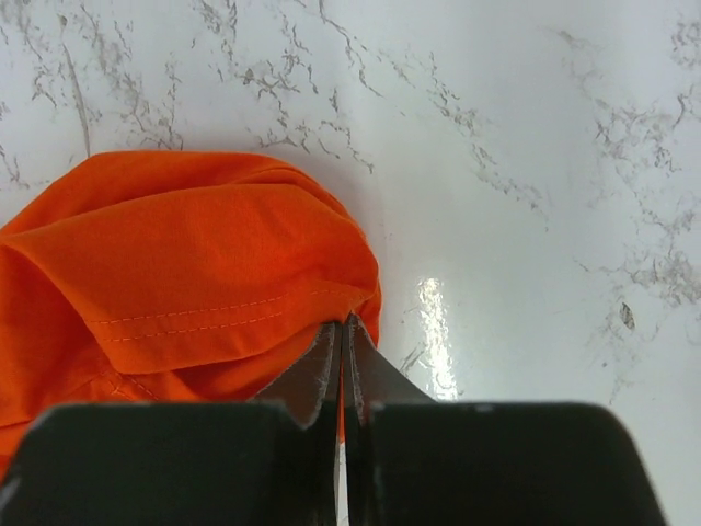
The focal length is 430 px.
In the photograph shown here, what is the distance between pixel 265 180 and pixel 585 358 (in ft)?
0.550

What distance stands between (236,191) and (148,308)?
0.167 feet

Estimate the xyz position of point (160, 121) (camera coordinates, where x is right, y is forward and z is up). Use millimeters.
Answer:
(-86, 194, 65)

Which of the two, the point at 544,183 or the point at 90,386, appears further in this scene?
the point at 544,183

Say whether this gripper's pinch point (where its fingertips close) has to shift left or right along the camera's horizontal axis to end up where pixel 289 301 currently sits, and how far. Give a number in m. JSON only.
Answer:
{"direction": "left", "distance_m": 0.019}

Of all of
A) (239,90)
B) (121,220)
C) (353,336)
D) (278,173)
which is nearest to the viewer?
(353,336)

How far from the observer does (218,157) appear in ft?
0.569

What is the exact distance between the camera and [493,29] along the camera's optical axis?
0.609 ft

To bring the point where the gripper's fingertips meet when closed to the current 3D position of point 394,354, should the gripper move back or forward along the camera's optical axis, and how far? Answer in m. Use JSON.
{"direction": "forward", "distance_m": 0.054}

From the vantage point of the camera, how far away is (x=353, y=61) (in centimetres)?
18.9

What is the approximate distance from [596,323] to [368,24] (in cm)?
17.1

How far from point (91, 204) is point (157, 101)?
5.9cm

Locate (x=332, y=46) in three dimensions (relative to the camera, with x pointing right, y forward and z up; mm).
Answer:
(-7, 188, 96)

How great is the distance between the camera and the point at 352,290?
0.517 feet

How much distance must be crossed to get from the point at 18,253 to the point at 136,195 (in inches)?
1.73

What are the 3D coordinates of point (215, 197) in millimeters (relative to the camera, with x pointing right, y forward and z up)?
(-48, 155, 24)

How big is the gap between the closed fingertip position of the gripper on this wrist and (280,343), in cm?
2.5

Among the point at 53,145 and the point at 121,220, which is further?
the point at 53,145

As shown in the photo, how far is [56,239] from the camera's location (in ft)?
0.467

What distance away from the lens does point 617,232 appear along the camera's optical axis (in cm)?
19.4

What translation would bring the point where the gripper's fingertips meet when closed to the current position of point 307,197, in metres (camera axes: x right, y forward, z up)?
(-0.014, 0.012, 0.046)

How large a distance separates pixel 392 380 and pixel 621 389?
17.0 cm

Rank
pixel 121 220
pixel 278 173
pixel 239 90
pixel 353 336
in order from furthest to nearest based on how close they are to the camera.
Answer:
pixel 239 90, pixel 278 173, pixel 121 220, pixel 353 336

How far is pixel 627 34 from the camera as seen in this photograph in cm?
18.4

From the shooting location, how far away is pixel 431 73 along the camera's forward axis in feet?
0.618

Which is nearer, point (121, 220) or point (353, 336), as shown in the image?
point (353, 336)

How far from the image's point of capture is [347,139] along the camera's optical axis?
0.193 m
